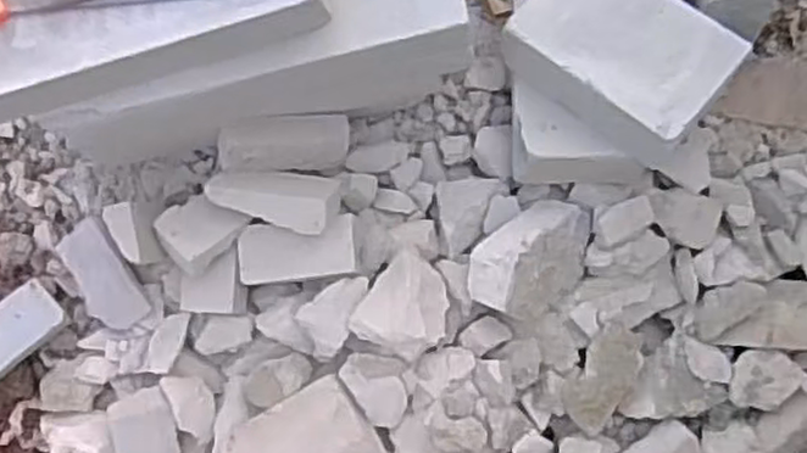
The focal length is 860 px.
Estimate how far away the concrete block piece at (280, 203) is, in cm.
138.3
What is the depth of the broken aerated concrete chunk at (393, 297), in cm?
137.1
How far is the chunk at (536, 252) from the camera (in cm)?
136.3
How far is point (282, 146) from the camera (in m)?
1.36
